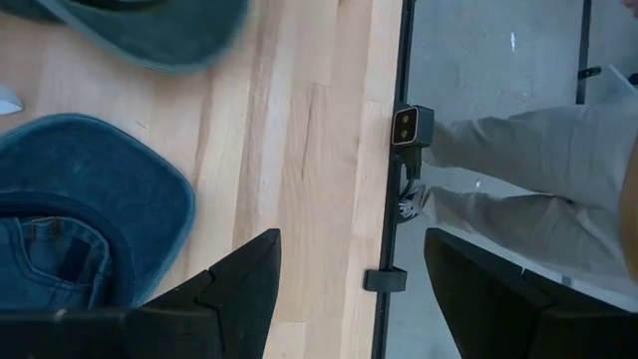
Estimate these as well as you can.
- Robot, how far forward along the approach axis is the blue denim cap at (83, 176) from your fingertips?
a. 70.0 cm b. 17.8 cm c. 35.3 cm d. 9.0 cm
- b
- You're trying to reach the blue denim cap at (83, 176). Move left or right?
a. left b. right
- a
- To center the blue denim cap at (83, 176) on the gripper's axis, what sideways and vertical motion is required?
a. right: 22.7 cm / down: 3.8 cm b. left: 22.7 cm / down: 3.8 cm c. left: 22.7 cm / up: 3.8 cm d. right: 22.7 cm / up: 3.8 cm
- b
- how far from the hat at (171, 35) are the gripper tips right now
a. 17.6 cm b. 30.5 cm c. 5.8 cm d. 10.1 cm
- b
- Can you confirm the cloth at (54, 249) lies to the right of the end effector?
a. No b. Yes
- a
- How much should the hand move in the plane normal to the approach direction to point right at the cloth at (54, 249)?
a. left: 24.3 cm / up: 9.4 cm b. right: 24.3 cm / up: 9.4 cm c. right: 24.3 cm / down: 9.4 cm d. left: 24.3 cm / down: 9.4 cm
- d
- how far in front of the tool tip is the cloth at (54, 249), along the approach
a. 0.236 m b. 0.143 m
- b
